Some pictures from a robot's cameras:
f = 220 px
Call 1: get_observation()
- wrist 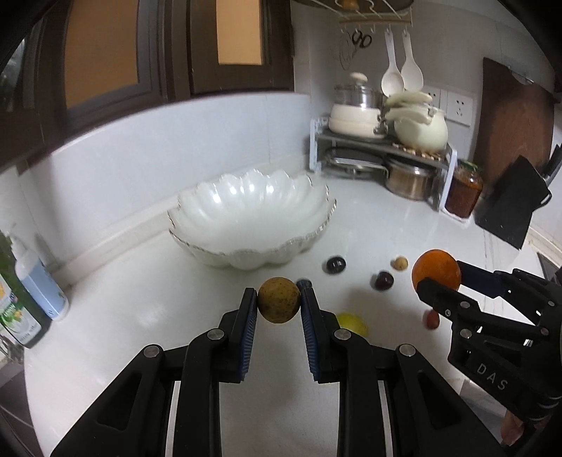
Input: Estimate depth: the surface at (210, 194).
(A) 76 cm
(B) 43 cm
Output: B
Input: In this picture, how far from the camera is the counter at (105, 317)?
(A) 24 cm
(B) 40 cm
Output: A
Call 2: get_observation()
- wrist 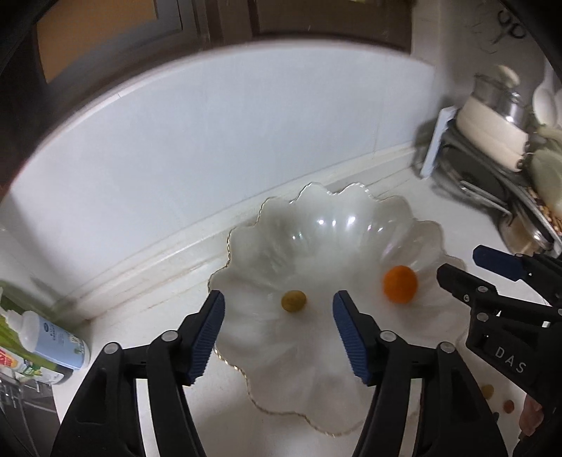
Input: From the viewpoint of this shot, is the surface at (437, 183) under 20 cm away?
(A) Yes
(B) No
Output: B
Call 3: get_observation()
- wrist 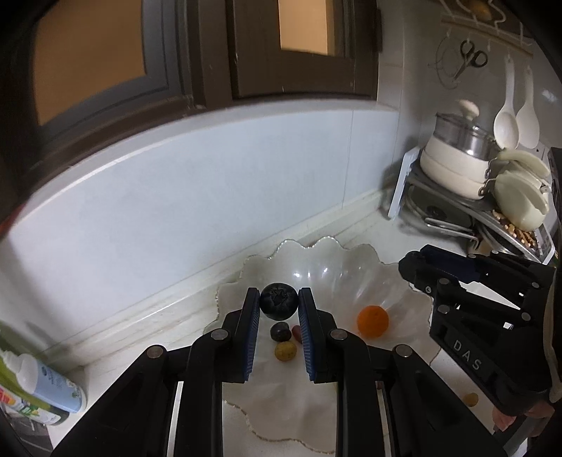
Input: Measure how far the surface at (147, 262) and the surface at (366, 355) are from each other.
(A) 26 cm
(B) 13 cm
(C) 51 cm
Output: A
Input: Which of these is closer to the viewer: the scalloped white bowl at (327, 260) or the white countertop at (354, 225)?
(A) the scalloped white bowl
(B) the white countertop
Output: A
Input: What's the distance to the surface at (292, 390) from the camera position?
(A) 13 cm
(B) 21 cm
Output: B
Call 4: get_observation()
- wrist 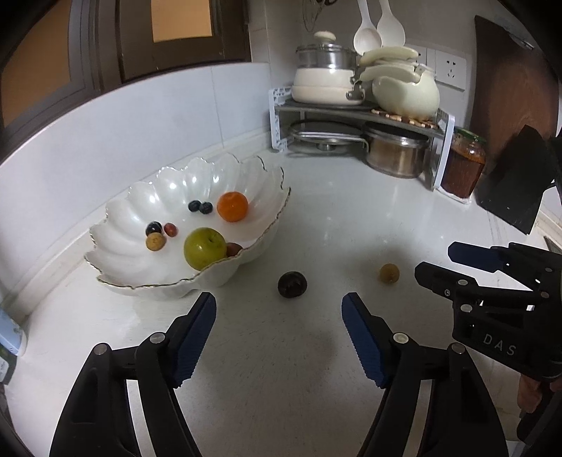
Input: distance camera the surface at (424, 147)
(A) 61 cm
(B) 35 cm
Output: B
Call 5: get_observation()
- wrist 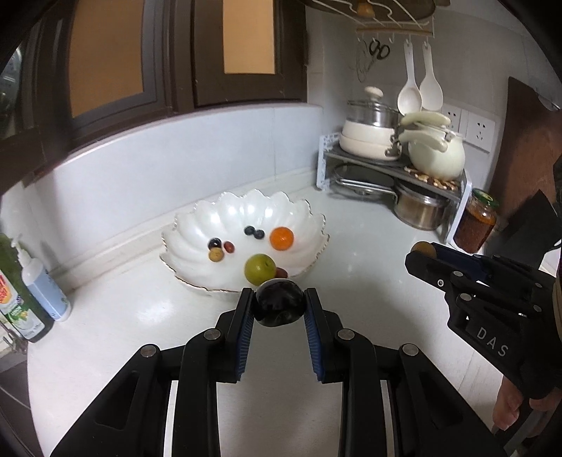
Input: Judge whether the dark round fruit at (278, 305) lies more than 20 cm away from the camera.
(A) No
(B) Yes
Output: A
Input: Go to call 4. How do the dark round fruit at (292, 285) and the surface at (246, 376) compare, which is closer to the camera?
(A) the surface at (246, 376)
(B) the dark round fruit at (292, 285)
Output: A
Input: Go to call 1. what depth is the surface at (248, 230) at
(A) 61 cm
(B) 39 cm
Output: B
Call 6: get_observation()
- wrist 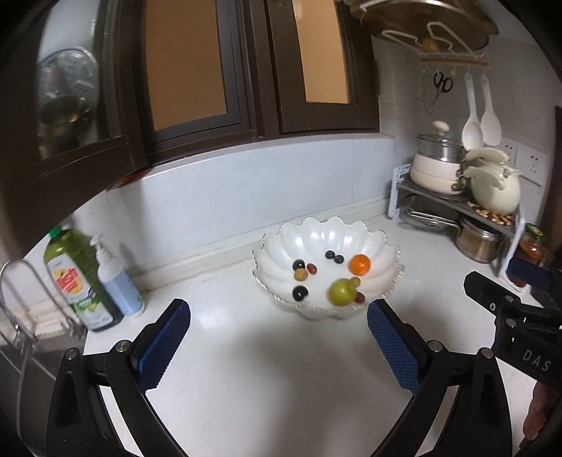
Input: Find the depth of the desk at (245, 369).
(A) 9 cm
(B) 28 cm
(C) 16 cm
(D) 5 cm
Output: B
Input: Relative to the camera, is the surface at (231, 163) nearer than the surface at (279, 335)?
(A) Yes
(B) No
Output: B
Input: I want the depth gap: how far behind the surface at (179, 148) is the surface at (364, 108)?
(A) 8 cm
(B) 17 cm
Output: A
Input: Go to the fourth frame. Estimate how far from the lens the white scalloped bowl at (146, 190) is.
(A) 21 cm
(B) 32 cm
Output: B
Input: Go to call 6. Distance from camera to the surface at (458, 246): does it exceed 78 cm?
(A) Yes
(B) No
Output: B
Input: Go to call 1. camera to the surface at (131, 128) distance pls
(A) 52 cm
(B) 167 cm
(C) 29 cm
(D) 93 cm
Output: C
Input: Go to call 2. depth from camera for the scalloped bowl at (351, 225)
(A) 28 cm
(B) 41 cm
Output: A
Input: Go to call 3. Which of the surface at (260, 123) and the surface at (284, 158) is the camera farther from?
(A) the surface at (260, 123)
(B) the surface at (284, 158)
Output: B
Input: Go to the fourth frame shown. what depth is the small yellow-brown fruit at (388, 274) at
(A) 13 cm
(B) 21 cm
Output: B
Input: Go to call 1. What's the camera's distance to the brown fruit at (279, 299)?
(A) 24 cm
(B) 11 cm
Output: B
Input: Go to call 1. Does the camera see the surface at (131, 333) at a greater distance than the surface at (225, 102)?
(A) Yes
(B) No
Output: B
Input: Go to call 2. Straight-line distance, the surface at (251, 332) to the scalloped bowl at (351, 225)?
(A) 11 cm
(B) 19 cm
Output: B
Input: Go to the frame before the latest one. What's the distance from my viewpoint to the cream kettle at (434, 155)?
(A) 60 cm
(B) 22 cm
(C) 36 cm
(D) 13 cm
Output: C
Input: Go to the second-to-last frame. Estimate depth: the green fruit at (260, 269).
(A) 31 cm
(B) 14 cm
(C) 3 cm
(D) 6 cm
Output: A
